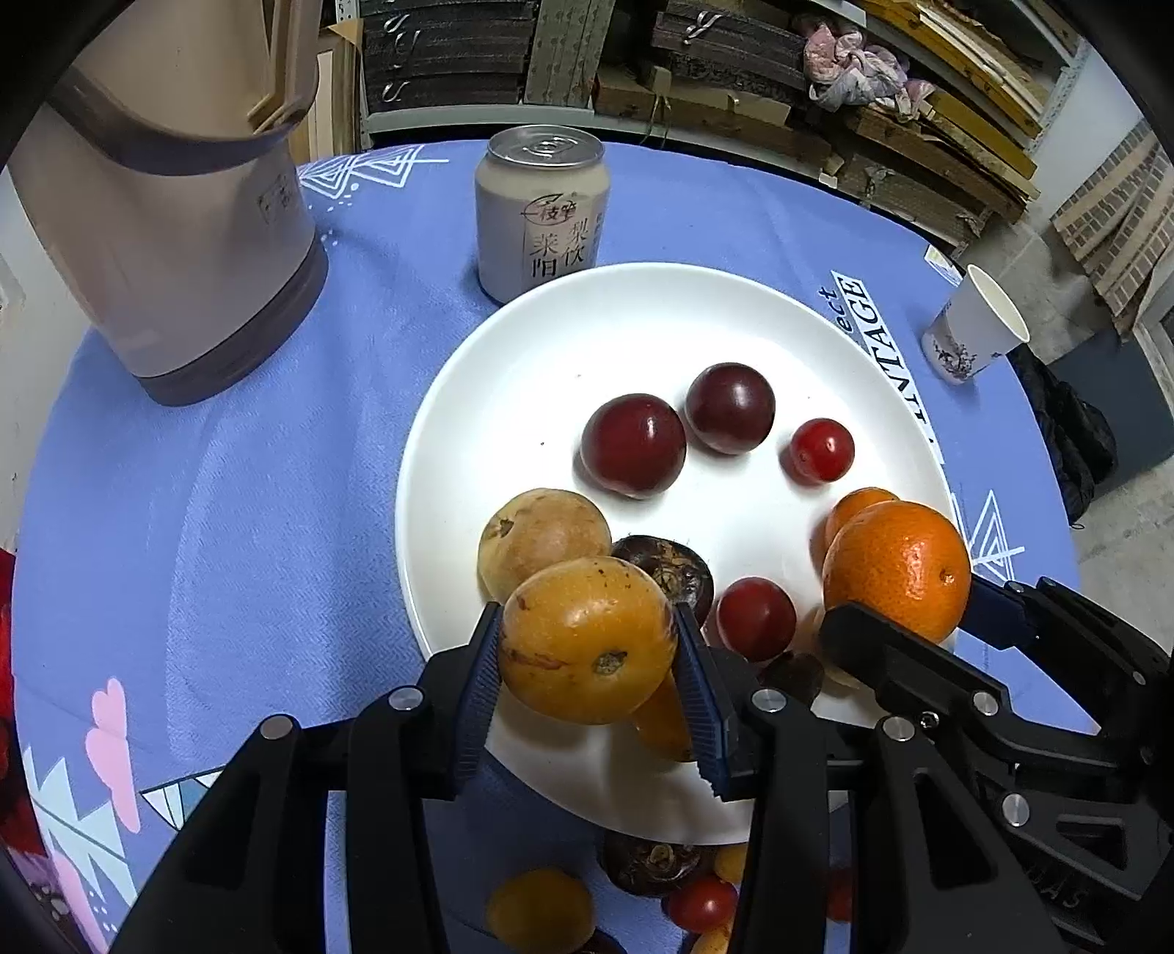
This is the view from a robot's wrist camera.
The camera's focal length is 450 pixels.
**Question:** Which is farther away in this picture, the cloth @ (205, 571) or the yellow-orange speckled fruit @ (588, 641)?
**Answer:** the cloth

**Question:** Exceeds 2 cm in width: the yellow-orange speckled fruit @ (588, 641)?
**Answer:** yes

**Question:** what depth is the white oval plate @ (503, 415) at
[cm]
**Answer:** ~18.4 cm

